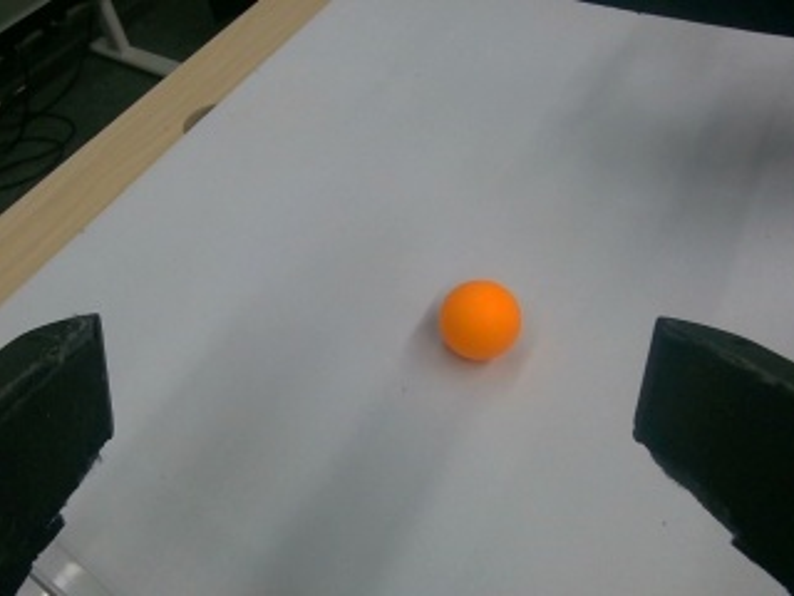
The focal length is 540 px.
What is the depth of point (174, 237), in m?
0.348
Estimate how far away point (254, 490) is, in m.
0.252
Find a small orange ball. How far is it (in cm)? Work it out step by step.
Pixel: (480, 316)
Edge pixels: (480, 281), (480, 361)
Size in the image = 361 − 281 = 80 px
Real size ≈ 3.8 cm
Depth = focal length × real size ÷ size in the image = 540 × 3.8 ÷ 80 = 25.6 cm
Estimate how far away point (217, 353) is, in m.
0.295
